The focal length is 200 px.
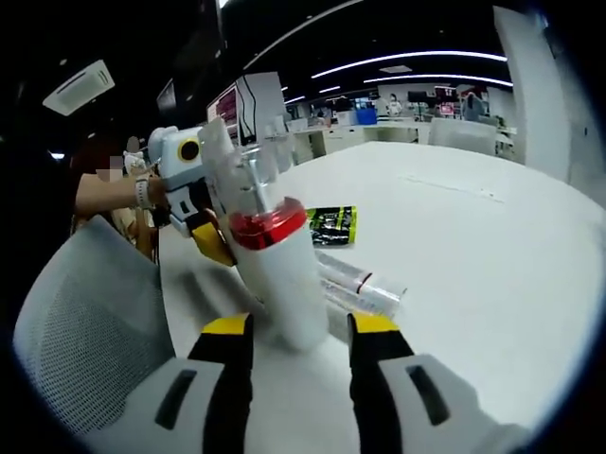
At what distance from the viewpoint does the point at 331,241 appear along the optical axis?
0.936 ft

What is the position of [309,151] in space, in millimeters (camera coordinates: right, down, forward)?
(166, -1475, 3737)

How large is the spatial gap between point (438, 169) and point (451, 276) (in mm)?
444

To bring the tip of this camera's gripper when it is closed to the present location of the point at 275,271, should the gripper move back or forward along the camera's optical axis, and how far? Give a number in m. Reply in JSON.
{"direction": "back", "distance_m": 0.022}

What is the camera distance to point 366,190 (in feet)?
1.407

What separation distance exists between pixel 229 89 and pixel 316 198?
1.668ft

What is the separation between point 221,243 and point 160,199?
0.165m

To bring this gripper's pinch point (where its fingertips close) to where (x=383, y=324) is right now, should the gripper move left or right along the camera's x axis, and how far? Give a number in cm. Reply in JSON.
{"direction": "right", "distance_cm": 3.1}

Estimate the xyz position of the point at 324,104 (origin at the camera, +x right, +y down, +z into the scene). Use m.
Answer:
(0.670, -3.470, 4.874)

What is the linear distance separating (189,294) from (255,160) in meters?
0.246

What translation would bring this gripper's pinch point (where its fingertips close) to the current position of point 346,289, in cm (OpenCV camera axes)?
(3.1, 0.3, 4.7)

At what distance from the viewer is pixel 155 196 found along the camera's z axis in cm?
23.1

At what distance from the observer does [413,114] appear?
3870 mm

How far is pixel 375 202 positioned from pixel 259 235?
12.79 inches

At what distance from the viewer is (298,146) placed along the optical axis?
355.9 cm

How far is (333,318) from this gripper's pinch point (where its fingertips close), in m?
0.064

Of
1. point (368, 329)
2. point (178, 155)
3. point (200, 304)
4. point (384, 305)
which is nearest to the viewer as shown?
point (368, 329)

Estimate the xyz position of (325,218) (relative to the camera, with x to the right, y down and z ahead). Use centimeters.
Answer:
(4.3, -1.5, 35.0)

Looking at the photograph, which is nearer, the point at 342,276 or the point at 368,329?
the point at 368,329

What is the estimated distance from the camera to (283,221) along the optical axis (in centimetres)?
9.9

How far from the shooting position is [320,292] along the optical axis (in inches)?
5.36

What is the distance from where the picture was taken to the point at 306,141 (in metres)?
3.626

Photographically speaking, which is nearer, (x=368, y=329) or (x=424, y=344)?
(x=368, y=329)

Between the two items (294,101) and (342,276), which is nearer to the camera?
(342,276)

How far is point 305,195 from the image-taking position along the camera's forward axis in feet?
1.569

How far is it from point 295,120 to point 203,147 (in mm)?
3877

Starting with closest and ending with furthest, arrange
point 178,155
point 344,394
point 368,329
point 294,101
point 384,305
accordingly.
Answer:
point 368,329 < point 344,394 < point 384,305 < point 178,155 < point 294,101
